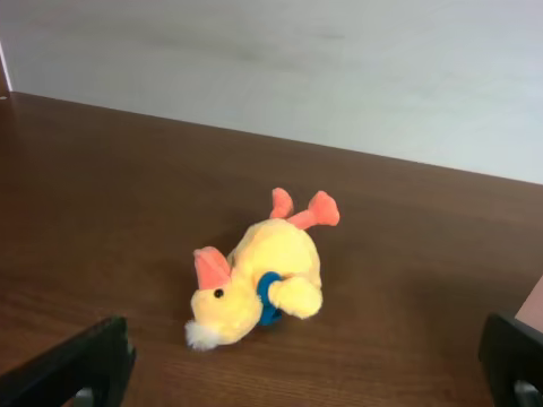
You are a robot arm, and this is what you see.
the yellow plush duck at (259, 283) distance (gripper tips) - 17.9 cm.
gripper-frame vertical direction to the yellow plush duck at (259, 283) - Down.
